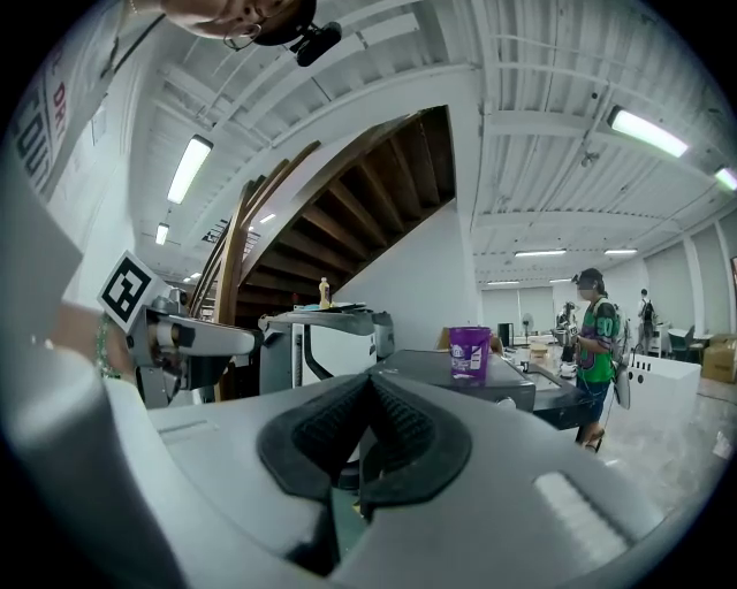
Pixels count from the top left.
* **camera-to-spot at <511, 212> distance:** 2.1 metres
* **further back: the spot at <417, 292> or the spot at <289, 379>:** The spot at <417, 292>
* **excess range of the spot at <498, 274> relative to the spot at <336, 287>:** 1.8 metres
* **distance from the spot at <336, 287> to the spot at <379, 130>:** 1.8 metres
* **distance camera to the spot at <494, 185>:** 1.7 metres
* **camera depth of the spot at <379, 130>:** 0.9 metres
